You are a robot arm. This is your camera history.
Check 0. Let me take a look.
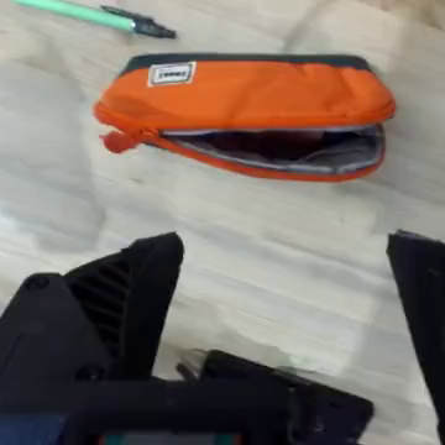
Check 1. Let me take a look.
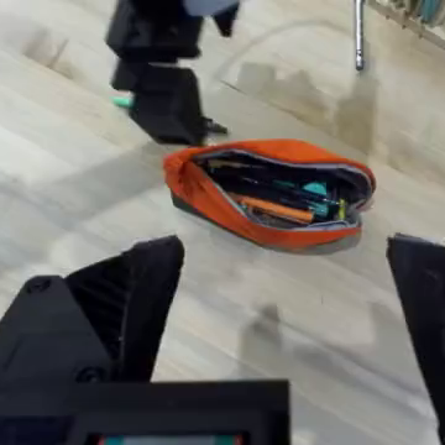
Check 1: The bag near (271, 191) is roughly 0.114 m across.
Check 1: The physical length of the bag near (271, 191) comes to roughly 0.221 m.
